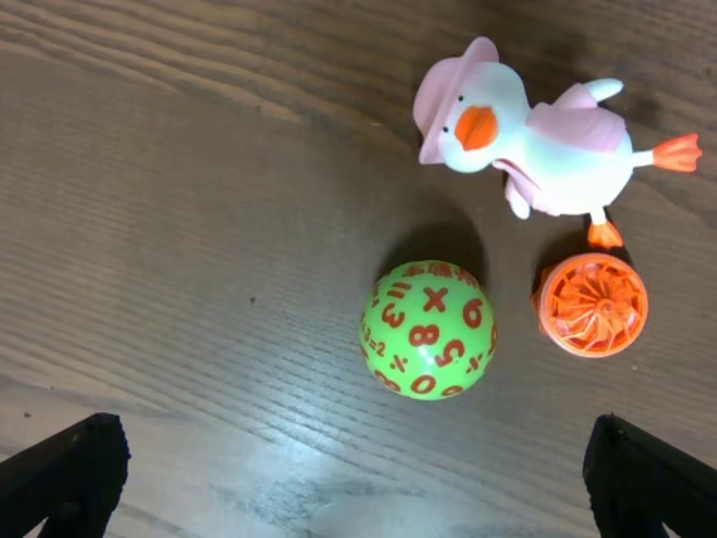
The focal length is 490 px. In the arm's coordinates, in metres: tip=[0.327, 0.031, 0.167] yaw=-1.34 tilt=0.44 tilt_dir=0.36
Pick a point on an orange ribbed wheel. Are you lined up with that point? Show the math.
Orange ribbed wheel: at (590, 301)
Going straight down, the gripper lands at: (361, 337)
Error right in the image ≈ 0.111 m
Error up in the image ≈ 0.017 m
Image right, in the arm's axes = (cos(yaw), sin(yaw)) = (cos(-1.34), sin(-1.34)) = (0.229, -0.973)
Image up, in the arm's axes = (-sin(yaw), cos(yaw)) = (0.973, 0.229)
Move = error right * image right + error up * image up = 0.111 * (0.229, -0.973) + 0.017 * (0.973, 0.229) = (0.042, -0.104) m
Target = tip + move = (0.327, 0.031) + (0.042, -0.104) = (0.369, -0.073) m
Distance to move = sqrt(0.042^2 + (-0.104)^2) = 0.112 m
Lined up (within 0.02 m)? 0.112 >= 0.02, so no
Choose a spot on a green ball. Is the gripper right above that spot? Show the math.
Green ball: at (427, 320)
Going straight down, the gripper lands at: (361, 337)
Error right in the image ≈ 0.028 m
Error up in the image ≈ 0.011 m
Image right, in the arm's axes = (cos(yaw), sin(yaw)) = (cos(-1.34), sin(-1.34)) = (0.229, -0.973)
Image up, in the arm's axes = (-sin(yaw), cos(yaw)) = (0.973, 0.229)
Move = error right * image right + error up * image up = 0.028 * (0.229, -0.973) + 0.011 * (0.973, 0.229) = (0.017, -0.025) m
Target = tip + move = (0.327, 0.031) + (0.017, -0.025) = (0.344, 0.006) m
Distance to move = sqrt(0.017^2 + (-0.025)^2) = 0.030 m
Lined up (within 0.02 m)? 0.030 >= 0.02, so no
